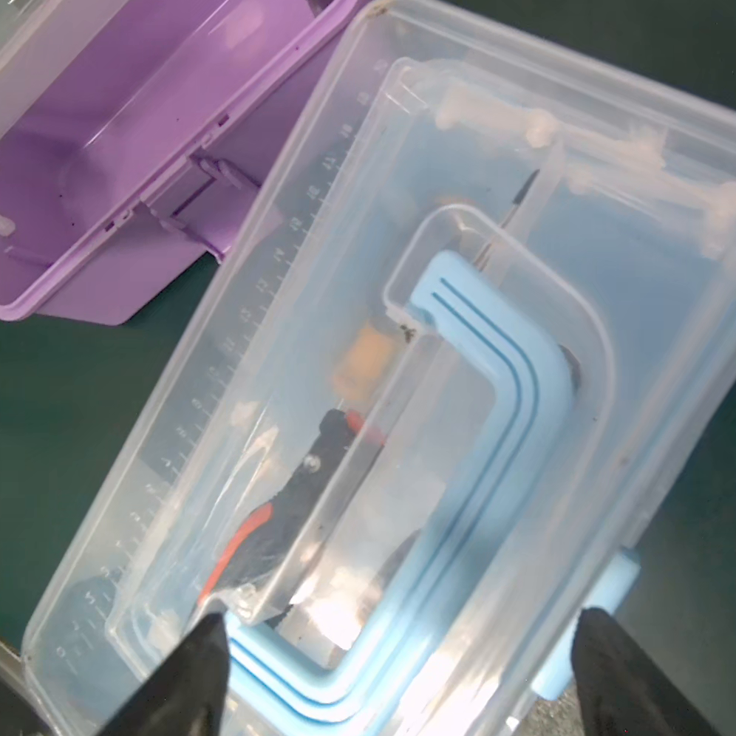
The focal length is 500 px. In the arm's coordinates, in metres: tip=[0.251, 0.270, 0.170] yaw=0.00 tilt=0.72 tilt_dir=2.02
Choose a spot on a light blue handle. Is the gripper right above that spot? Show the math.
Light blue handle: at (328, 707)
Where the gripper would land: (447, 588)
Error right in the image ~ -0.034 m
Error up in the image ~ -0.032 m
Image right, in the arm's axes = (cos(yaw), sin(yaw)) = (cos(0.00), sin(0.00)) = (1.000, 0.000)
Image up, in the arm's axes = (-sin(yaw), cos(yaw)) = (0.000, 1.000)
Move = error right * image right + error up * image up = -0.034 * (1.000, 0.000) + (-0.032) * (0.000, 1.000) = (-0.034, -0.032) m
Goal = tip + move = (0.251, 0.270) + (-0.034, -0.032) = (0.217, 0.238) m
Distance to move = sqrt((-0.034)**2 + (-0.032)**2) = 0.047 m
Lined up (within 0.02 m)? 0.047 >= 0.02, so no
